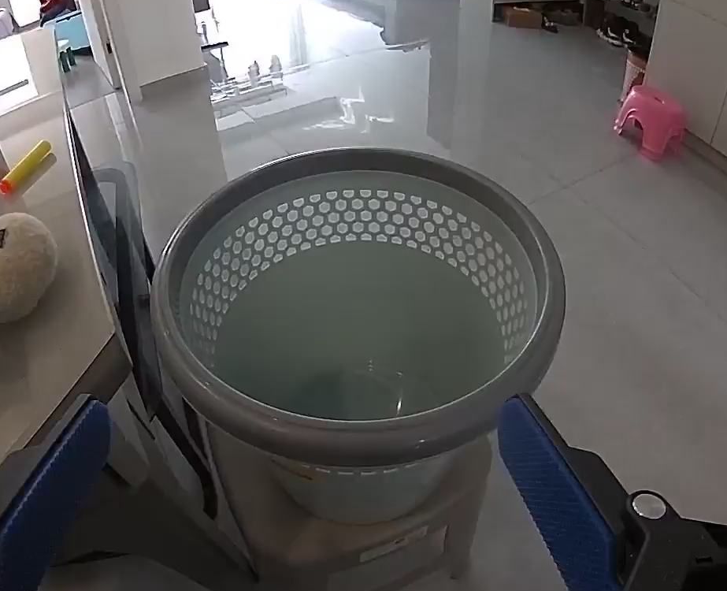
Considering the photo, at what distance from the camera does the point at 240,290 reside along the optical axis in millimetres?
403

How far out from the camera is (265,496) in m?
0.45

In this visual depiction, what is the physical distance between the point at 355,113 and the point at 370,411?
177.8cm

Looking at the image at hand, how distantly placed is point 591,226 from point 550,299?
1399mm

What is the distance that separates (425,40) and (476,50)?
13.19 inches

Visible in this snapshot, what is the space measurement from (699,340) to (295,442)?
4.547ft

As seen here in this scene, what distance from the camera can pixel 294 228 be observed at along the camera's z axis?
0.42 meters

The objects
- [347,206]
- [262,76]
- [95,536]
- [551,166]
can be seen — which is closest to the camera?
[95,536]

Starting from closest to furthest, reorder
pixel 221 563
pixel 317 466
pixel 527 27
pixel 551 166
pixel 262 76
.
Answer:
pixel 317 466 < pixel 221 563 < pixel 551 166 < pixel 262 76 < pixel 527 27

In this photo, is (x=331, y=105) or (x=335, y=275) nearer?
(x=335, y=275)

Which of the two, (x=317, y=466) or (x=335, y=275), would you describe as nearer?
(x=317, y=466)

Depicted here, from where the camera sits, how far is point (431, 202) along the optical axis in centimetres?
40.0

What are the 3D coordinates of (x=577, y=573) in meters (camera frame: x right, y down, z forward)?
(0.039, 0.049, 0.069)

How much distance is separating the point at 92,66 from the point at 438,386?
3.34 metres

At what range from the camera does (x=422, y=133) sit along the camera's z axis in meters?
1.89

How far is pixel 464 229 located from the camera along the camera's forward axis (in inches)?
15.42

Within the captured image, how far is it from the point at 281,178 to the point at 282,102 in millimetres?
1918

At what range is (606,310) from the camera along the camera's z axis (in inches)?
48.89

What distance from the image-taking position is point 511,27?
2.99 metres

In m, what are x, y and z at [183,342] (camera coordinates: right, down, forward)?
(-0.100, 0.027, 0.255)

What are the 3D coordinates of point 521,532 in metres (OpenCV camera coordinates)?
(0.325, 0.466, 0.846)

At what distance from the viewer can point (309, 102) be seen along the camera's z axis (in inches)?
82.61

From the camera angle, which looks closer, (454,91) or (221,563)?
(221,563)
